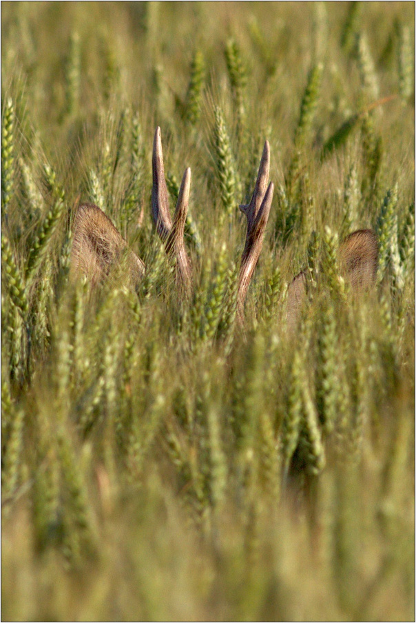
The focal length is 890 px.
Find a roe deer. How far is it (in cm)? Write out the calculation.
Pixel: (112, 244)
Edge pixels: (75, 226), (377, 255)
Size in pixels = √((377 − 75)² + (255 − 226)²) = 303 px
Physical size ≈ 33.0 cm
Depth = focal length × physical size / size in pixels = 890 × 33.0 / 303 = 96.9 cm
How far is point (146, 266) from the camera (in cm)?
97.3
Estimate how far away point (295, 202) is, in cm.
108.9
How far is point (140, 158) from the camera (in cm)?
115.5
